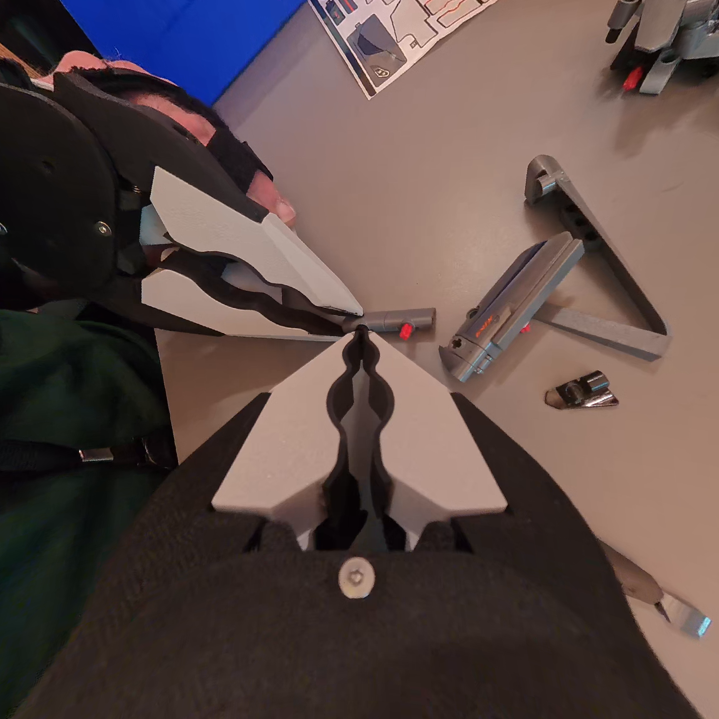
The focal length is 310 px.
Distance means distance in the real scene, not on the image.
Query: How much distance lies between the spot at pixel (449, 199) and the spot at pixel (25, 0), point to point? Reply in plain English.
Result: Approximately 89.2 cm.
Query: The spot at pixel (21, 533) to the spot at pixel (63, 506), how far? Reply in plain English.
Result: Straight line: 1.8 cm.
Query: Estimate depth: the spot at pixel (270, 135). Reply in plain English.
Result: 24.1 cm, roughly.
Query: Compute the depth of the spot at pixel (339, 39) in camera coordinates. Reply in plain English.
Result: Somewhere near 23.0 cm.
